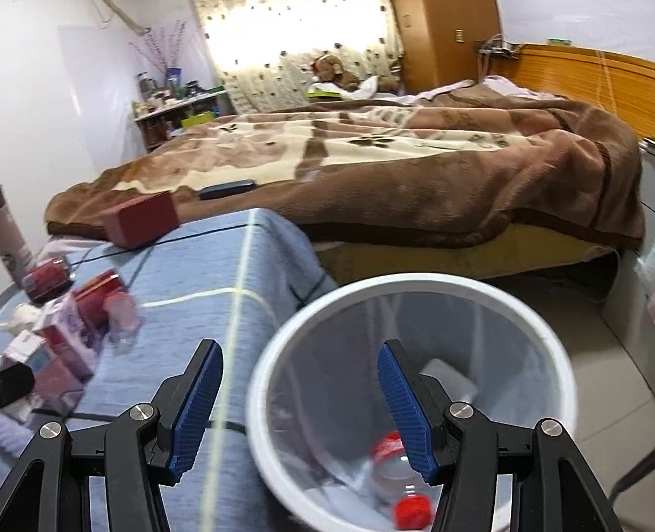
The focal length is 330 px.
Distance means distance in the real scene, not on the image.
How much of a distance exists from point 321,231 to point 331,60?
2.170 metres

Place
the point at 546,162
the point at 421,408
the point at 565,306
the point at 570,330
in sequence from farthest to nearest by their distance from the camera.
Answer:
the point at 565,306
the point at 570,330
the point at 546,162
the point at 421,408

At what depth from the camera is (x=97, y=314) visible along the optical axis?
288mm

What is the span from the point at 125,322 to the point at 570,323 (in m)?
1.086

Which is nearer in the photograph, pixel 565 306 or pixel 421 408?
pixel 421 408

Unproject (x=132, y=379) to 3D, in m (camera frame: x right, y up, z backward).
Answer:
(-0.167, -0.100, -0.237)

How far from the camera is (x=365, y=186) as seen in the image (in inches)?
24.63

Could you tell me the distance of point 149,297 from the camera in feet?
1.106

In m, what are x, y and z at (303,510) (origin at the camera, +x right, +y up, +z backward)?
(-0.010, -0.133, -0.141)

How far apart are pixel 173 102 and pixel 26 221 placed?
1.466 m

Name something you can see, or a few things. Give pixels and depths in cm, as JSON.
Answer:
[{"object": "red cap", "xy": [413, 514], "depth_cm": 18.1}, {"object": "white bin", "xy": [411, 286], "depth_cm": 29.8}]

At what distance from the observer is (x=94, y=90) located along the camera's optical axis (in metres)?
1.500

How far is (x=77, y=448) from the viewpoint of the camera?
0.180 feet

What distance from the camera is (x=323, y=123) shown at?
1171 mm

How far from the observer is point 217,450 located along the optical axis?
18.1 centimetres

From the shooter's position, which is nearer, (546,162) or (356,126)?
(546,162)

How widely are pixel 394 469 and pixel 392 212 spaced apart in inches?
18.68

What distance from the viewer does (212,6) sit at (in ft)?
6.140
